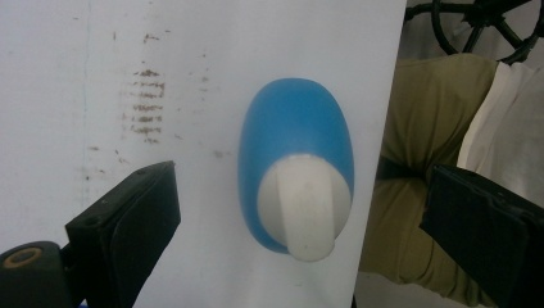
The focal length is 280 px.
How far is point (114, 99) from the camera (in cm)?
27.4
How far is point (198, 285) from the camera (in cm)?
29.9
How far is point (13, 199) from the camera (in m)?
0.286
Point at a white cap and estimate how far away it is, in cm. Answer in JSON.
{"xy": [304, 195], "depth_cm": 8.9}
